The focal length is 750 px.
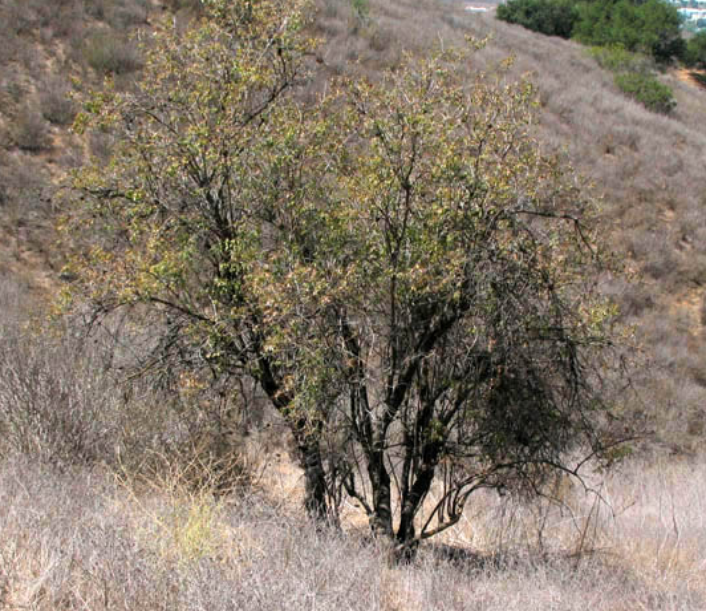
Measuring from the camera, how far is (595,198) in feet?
19.7

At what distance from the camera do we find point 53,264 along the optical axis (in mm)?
11777

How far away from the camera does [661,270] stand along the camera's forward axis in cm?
1635

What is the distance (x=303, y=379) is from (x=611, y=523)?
5.50m

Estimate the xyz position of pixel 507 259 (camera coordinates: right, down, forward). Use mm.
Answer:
(1133, -336, 5480)

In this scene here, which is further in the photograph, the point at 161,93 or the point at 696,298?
the point at 696,298

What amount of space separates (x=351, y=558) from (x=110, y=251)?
3219mm

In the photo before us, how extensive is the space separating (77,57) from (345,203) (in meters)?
12.4

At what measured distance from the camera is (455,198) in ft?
17.4

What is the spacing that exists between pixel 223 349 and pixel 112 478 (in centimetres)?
186

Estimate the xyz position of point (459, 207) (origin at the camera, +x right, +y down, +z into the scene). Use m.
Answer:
(0.78, -0.71, 5.46)

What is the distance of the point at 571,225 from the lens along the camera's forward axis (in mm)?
6212

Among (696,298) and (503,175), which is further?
(696,298)

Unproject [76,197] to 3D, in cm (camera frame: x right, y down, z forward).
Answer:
(-251, -98, 679)

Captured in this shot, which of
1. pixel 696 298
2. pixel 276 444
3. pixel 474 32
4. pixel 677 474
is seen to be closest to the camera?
pixel 276 444

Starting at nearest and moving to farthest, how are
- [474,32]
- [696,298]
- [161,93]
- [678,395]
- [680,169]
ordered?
1. [161,93]
2. [678,395]
3. [696,298]
4. [680,169]
5. [474,32]

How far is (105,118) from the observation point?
19.8 ft

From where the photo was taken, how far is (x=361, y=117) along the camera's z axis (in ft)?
20.0

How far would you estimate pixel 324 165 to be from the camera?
6133 millimetres

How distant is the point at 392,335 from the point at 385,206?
3.13 feet

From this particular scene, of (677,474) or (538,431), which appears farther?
(677,474)

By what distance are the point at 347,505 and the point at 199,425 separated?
1781mm

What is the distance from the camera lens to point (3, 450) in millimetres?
6528
